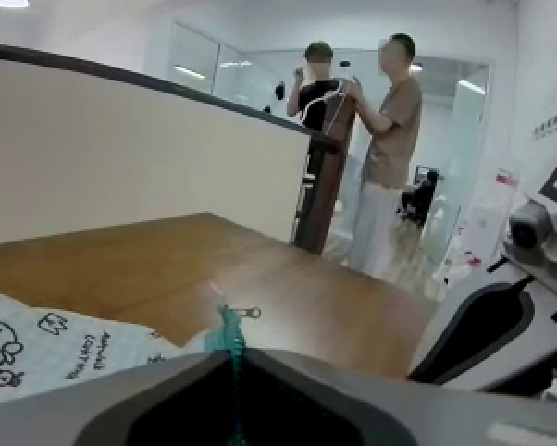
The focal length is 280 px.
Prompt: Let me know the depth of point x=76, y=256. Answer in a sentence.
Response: Looking through the camera, point x=76, y=256 is about 12.4 in away.

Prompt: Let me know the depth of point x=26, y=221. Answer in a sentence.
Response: Looking through the camera, point x=26, y=221 is about 12.1 in away.

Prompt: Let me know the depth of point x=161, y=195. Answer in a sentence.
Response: Looking through the camera, point x=161, y=195 is about 20.8 in away.

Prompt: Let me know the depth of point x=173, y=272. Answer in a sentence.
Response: Looking through the camera, point x=173, y=272 is about 13.7 in away.

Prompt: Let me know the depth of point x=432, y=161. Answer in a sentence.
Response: Looking through the camera, point x=432, y=161 is about 146.5 in away.

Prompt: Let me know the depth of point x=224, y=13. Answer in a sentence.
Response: Looking through the camera, point x=224, y=13 is about 136.6 in away.

